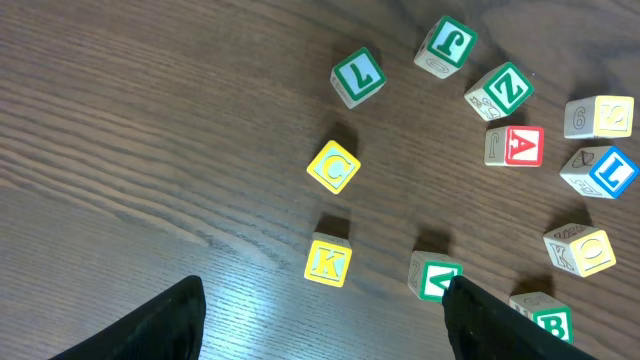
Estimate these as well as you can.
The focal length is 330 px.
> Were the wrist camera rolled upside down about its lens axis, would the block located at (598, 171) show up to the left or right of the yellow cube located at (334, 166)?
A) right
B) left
B) left
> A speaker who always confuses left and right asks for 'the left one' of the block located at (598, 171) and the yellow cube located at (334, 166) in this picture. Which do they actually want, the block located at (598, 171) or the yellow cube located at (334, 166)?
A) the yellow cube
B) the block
B) the block
